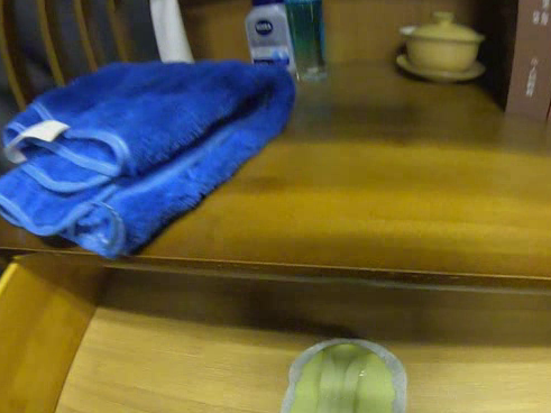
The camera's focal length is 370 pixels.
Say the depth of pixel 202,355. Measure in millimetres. 236 millimetres
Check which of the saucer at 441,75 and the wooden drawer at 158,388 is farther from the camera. the saucer
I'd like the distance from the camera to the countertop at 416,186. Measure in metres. 0.184 metres
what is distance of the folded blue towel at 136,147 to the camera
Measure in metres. 0.174 metres
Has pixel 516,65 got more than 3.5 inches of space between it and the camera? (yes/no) yes
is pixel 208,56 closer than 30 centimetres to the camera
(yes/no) no
